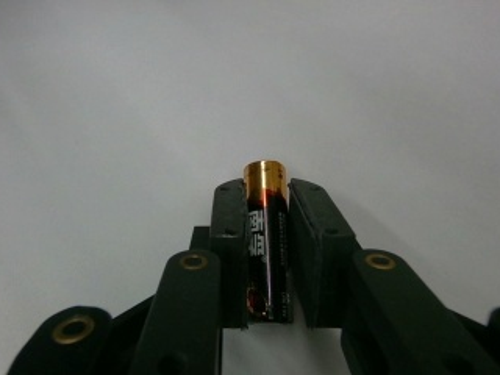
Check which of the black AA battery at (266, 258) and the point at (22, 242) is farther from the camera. Ranking the black AA battery at (266, 258) and the point at (22, 242) by depth, the farther comes out as the point at (22, 242).
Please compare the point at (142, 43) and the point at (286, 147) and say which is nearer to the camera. Between the point at (142, 43) and the point at (286, 147), the one closer to the camera is the point at (286, 147).
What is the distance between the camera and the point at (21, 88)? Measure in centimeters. In this image, the depth of the point at (21, 88) is roughly 15 cm.
